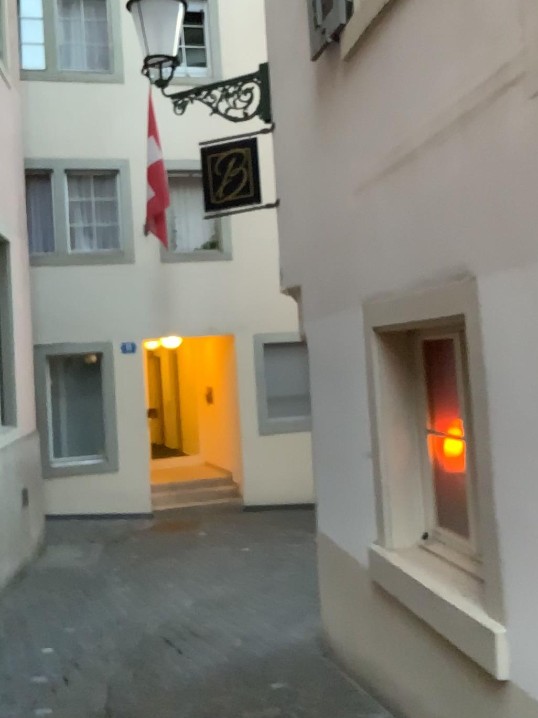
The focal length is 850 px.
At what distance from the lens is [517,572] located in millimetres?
2741

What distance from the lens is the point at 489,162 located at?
2733mm

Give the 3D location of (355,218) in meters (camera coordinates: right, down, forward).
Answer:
(0.43, -0.70, 4.19)

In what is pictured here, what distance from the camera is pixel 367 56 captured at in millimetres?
3929

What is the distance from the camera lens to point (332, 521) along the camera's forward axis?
484 centimetres

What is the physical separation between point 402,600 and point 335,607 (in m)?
1.29

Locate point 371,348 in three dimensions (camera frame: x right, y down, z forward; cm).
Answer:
(52, -6, 429)

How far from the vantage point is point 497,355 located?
9.14ft

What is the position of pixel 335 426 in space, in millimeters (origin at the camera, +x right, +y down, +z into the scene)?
(369, 371, 4705)

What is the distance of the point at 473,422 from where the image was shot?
3.01 m

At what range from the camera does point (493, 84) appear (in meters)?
2.64

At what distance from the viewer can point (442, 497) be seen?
12.7 feet

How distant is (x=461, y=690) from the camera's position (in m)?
3.21
